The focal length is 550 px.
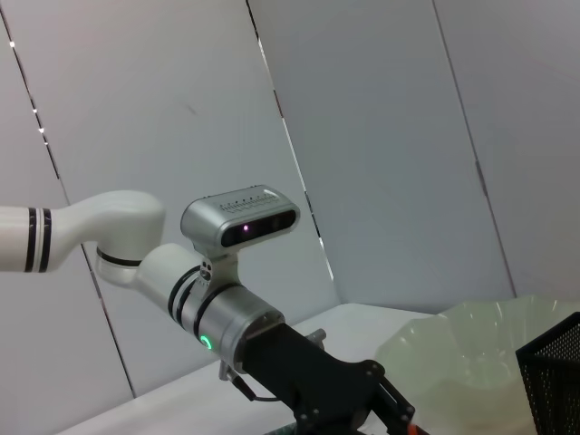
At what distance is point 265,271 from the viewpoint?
100.2 cm

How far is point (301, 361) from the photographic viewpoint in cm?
42.6

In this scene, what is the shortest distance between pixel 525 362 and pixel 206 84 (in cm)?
76.0

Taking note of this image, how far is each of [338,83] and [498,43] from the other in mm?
303

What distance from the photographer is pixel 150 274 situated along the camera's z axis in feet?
1.658

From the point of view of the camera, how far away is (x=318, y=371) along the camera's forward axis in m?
0.418

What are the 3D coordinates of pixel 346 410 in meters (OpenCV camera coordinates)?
(0.036, 0.136, 0.389)

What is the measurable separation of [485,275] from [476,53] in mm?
287

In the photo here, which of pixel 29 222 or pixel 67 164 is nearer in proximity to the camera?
pixel 29 222

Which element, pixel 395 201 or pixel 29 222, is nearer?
pixel 29 222

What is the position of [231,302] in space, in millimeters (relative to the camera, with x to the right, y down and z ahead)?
(-55, 71, 464)

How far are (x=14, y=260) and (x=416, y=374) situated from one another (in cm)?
40.1

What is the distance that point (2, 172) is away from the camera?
804 mm

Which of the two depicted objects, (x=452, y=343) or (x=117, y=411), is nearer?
(x=452, y=343)

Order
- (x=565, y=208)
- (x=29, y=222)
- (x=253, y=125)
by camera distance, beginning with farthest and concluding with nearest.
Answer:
(x=253, y=125), (x=565, y=208), (x=29, y=222)

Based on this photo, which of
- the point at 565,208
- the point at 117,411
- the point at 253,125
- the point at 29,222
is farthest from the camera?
the point at 253,125

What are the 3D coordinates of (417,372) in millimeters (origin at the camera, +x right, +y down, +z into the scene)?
(126, 160, 575)

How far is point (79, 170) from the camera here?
33.70 inches

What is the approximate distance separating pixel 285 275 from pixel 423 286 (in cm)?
27.5

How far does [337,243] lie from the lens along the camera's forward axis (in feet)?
3.342

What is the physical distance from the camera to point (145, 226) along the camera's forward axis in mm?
532

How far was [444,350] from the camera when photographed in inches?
24.23

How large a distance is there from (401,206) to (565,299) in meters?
0.270
